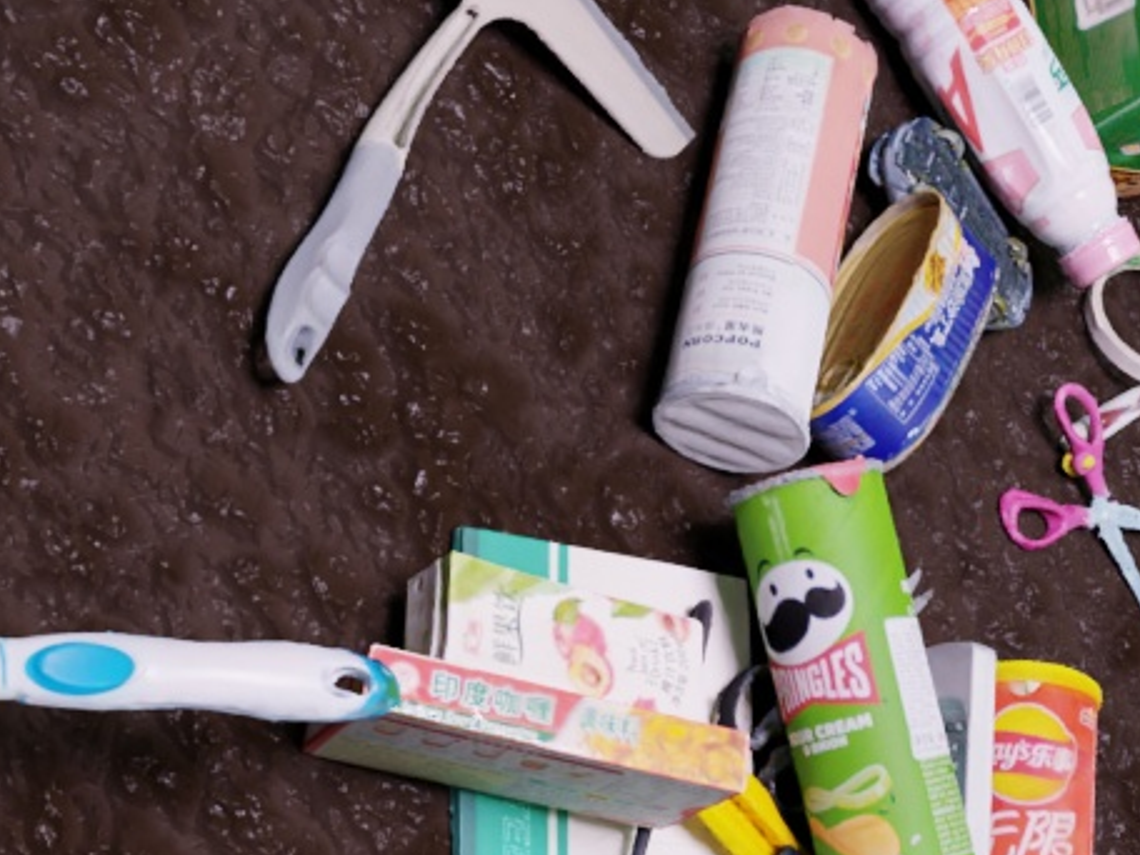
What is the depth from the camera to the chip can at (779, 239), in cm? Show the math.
Edge pixels: (808, 7), (723, 472)
Actual size across the view ≈ 21.8 cm
Size in the image = √((808 − 723)² + (472 − 7)²) = 473 px
Focal length ≈ 2290 px
Distance from the camera = focal length × actual size / size in the image = 2290 × 21.8 / 473 = 105.5 cm
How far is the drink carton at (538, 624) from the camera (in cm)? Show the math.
Edge pixels: (407, 596), (701, 675)
Actual size across the view ≈ 12.3 cm
Size in the image = √((701 − 407)² + (675 − 596)²) = 304 px
Distance from the camera = focal length × actual size / size in the image = 2290 × 12.3 / 304 = 92.7 cm
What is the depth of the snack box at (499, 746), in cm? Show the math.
Edge pixels: (306, 741), (748, 780)
Actual size across the view ≈ 17.2 cm
Size in the image = √((748 − 306)² + (780 − 741)²) = 444 px
Distance from the camera = focal length × actual size / size in the image = 2290 × 17.2 / 444 = 88.7 cm
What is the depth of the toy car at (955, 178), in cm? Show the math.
Edge pixels: (884, 132), (1029, 310)
Actual size across the view ≈ 11.7 cm
Size in the image = √((1029 − 884)² + (310 − 132)²) = 230 px
Distance from the camera = focal length × actual size / size in the image = 2290 × 11.7 / 230 = 116.5 cm
